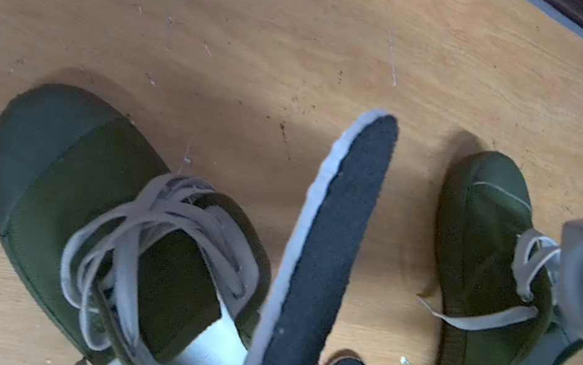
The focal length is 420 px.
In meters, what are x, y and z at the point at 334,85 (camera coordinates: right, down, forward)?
(0.032, -0.075, 0.374)

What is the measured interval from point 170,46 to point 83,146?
11.4cm

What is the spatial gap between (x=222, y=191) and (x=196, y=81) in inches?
2.99

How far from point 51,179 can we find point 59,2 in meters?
0.123

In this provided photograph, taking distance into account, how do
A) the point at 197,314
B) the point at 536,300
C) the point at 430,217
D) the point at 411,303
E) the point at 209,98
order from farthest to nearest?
the point at 430,217, the point at 411,303, the point at 536,300, the point at 209,98, the point at 197,314

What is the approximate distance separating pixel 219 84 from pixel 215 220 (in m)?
0.140

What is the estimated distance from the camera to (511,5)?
54.8cm

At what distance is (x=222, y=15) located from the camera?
0.320 m

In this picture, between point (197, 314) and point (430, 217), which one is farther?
point (430, 217)

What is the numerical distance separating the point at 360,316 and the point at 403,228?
0.087m

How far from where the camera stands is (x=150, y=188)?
0.197 m

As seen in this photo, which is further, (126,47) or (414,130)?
(414,130)

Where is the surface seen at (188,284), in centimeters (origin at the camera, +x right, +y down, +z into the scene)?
(-4.9, 4.5, 18.6)

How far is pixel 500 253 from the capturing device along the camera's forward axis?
367 mm

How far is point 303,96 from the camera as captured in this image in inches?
13.91

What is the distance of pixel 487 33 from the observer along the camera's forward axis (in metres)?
0.514

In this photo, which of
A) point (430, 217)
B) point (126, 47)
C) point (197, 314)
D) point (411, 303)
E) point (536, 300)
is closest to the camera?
point (197, 314)

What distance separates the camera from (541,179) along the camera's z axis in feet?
1.758

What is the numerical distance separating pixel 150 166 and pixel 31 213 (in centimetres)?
6.6

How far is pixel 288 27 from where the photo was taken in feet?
1.163

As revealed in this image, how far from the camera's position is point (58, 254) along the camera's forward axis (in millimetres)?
182

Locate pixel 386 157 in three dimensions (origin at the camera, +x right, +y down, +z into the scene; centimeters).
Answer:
(2.7, -0.6, 13.3)

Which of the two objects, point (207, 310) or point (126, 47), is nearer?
point (207, 310)
